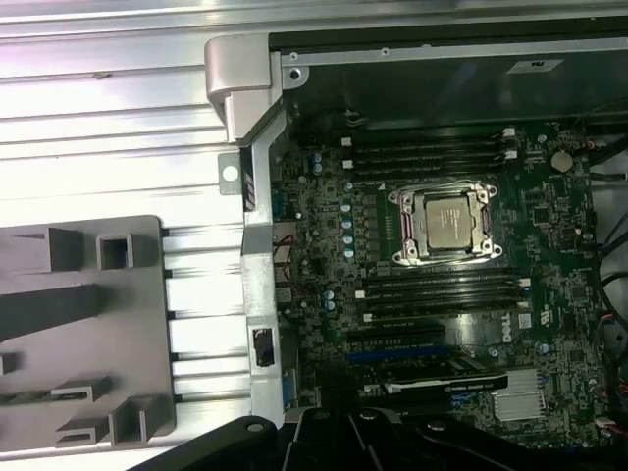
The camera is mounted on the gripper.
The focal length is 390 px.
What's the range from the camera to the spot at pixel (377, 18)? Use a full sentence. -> The camera depth at the spot at pixel (377, 18) is 0.381 meters.
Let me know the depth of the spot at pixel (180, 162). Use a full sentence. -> The z-distance from the camera to the spot at pixel (180, 162) is 0.375 meters.
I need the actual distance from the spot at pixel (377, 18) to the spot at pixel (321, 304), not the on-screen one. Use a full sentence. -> The Euclidean distance from the spot at pixel (377, 18) to the spot at pixel (321, 304) measures 0.285 meters.
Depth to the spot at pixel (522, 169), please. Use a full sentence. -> From the viewpoint of this photo, the spot at pixel (522, 169) is 0.363 meters away.
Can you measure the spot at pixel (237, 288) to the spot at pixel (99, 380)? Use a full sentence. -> In the real scene, the spot at pixel (237, 288) and the spot at pixel (99, 380) are separated by 0.148 meters, point to point.
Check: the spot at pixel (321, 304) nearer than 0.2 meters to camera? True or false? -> False
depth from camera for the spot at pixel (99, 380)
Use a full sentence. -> The spot at pixel (99, 380) appears at a camera distance of 0.350 meters.
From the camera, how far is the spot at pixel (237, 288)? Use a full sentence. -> In camera coordinates, the spot at pixel (237, 288) has a depth of 0.371 meters.
